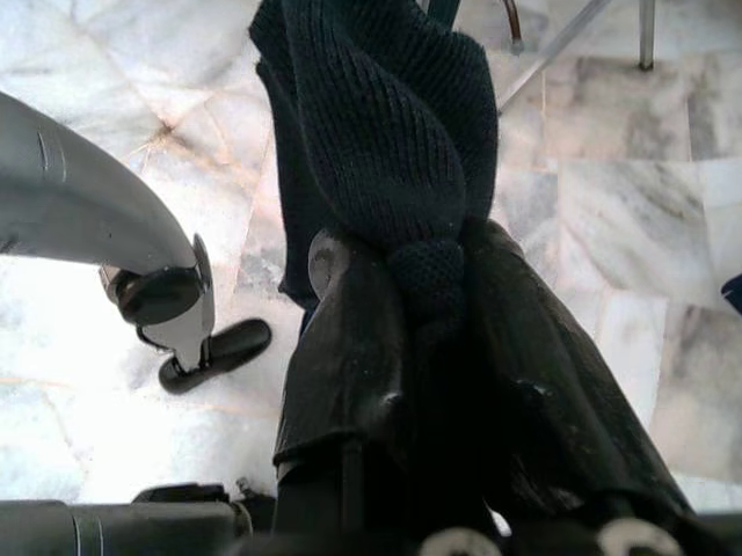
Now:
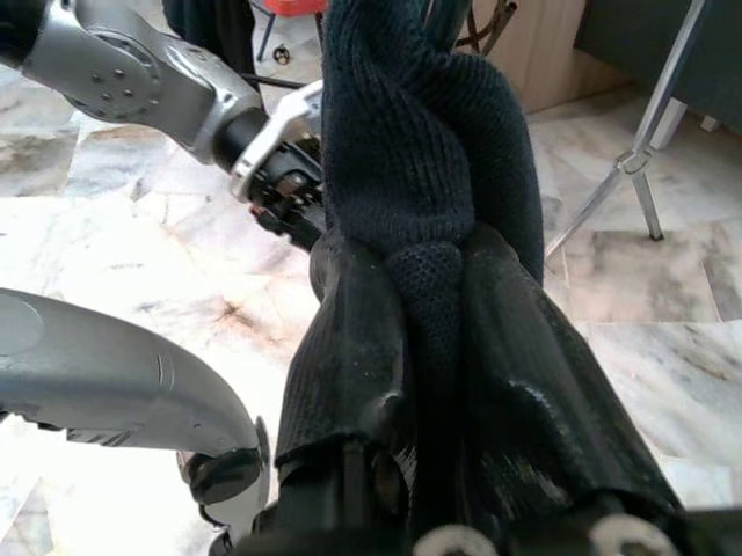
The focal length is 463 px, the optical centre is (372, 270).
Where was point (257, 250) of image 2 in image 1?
[193, 59]
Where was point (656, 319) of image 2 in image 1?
[629, 156]
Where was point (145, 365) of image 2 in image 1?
[19, 146]
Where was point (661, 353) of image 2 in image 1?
[627, 192]
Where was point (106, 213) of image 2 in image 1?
out of view
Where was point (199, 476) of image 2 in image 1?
[128, 295]
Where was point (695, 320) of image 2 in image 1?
[666, 159]
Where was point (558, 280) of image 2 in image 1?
[533, 110]
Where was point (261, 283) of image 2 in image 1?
[199, 99]
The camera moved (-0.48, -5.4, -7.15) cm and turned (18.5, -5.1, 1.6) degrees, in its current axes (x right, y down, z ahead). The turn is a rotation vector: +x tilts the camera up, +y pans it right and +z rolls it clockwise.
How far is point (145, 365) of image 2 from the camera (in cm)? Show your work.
In image 1: (19, 146)
Lens distortion: small
Without the rotation = (19, 146) rotated by (-18.5, 5.1, -1.6) degrees = (88, 310)
Parallax in x = 88 - 145 = -57 px
Pixels from centre = 88 - 372 = -284 px
Depth = (focal length * move right - pixels from centre * move ahead) / parallax = (463 * (-0.48) - (-284) * (-7.15)) / (-57) = (-222.24 - 2030.6) / (-57) = -2252.84 / (-57) = 39.5 cm
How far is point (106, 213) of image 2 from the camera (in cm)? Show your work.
In image 1: out of view, so can't triangulate
Depth: about 133.6 cm
